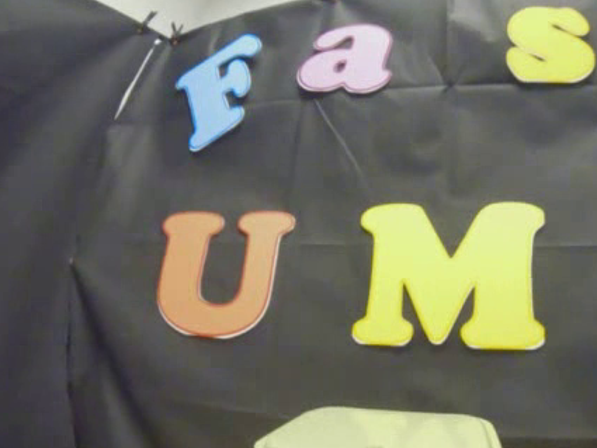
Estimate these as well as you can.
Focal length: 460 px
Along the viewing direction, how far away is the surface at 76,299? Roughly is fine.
roughly 1057 millimeters

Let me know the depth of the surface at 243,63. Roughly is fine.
roughly 1139 millimeters

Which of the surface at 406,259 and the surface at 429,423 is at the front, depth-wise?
the surface at 429,423

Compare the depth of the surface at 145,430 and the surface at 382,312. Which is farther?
the surface at 145,430

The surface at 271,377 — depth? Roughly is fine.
roughly 830 millimeters

